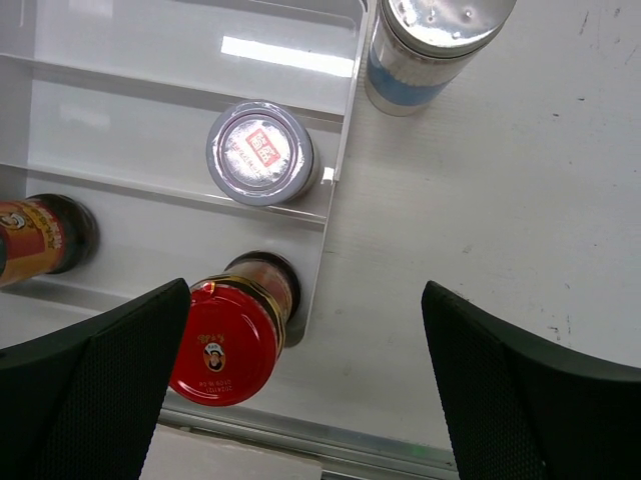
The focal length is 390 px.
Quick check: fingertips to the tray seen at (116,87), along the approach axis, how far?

220 millimetres forward.

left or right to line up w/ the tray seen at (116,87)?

Hmm, left.

